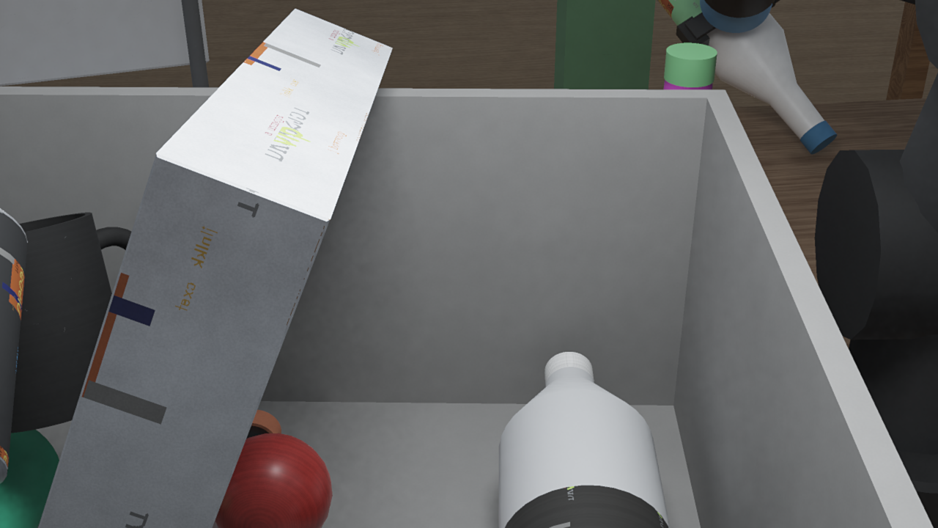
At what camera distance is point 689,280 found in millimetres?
689

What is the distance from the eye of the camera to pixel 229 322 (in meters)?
0.375

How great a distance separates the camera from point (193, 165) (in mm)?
358

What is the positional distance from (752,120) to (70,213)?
733 millimetres

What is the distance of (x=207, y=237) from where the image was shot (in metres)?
0.364

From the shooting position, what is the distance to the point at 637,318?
0.713m

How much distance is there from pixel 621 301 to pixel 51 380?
347 millimetres

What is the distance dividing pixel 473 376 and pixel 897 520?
0.416 m

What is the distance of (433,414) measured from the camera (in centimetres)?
73.9

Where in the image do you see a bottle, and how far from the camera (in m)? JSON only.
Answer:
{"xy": [762, 72], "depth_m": 1.083}

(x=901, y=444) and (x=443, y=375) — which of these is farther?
(x=443, y=375)

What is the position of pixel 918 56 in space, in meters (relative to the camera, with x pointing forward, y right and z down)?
(2.920, 1.166, -0.539)

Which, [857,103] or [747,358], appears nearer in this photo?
[747,358]

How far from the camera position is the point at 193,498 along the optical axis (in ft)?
1.314

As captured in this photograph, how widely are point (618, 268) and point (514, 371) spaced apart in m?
0.101

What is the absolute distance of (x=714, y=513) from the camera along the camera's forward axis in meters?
0.607

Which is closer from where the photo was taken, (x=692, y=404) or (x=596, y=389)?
(x=596, y=389)

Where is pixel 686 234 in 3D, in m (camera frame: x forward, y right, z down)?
(0.682, 0.132, -0.018)
